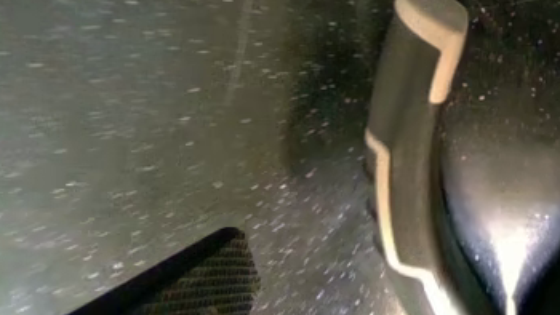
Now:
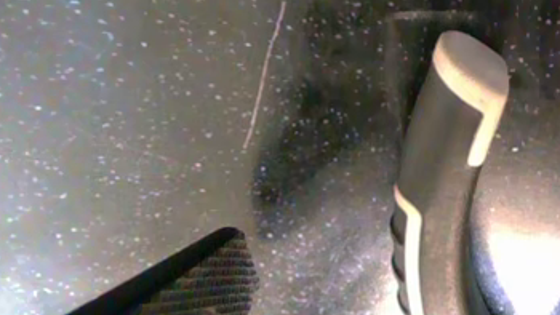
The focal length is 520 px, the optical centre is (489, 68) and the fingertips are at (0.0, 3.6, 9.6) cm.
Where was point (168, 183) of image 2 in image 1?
[158, 136]
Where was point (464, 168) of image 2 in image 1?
[427, 105]
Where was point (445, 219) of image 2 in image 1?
[412, 156]
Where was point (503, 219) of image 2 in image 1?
[474, 167]
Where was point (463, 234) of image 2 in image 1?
[430, 172]
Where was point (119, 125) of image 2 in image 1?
[110, 81]
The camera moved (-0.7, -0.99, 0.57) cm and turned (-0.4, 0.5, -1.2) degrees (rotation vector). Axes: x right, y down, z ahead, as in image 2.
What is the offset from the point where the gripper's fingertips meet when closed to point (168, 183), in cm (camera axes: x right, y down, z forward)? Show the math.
Match in image 1: (158, 136)
Lens distortion: small
With the camera's turn undone = (158, 136) rotated by (0.4, -0.5, 1.2) degrees = (151, 126)
Parallax in y = 126 - 183 = -57 px
Pixels from centre = 126 - 68 = 58 px
Depth = (focal length * move down - pixels from centre * move ahead) / parallax = (520 * (-0.99) - 58 * 0.57) / (-57) = (-514.8 - 33.06) / (-57) = -547.86 / (-57) = 9.6 cm
Right of the camera = (x - centre x) * depth / focal length = (168 - 489) * 9.6 / 520 = -5.9 cm
Down from the camera = (y - centre y) * depth / focal length = (183 - 68) * 9.6 / 520 = 2.1 cm
Offset = (right, down, depth) - fingertips = (-5.9, 2.1, 9.6) - (0.0, 3.6, 9.6) = (-5.9, -1.5, 0.0) cm
Is that point where the fingertips would close? no
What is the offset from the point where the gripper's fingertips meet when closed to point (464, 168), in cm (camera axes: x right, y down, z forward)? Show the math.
Match in image 1: (427, 105)
Lens distortion: small
With the camera's turn undone = (427, 105) rotated by (0.4, -0.5, 1.2) degrees = (422, 100)
Parallax in y = 100 - 168 = -68 px
Pixels from centre = 100 - 68 = 32 px
Depth = (focal length * move down - pixels from centre * move ahead) / parallax = (520 * (-0.99) - 32 * 0.57) / (-68) = (-514.8 - 18.24) / (-68) = -533.04 / (-68) = 7.8 cm
Right of the camera = (x - centre x) * depth / focal length = (464 - 489) * 7.8 / 520 = -0.4 cm
Down from the camera = (y - centre y) * depth / focal length = (168 - 68) * 7.8 / 520 = 1.5 cm
Offset = (right, down, depth) - fingertips = (-0.4, 1.5, 7.8) - (0.0, 3.6, 9.6) = (-0.4, -2.1, -1.8) cm
Is that point where the fingertips would close? no
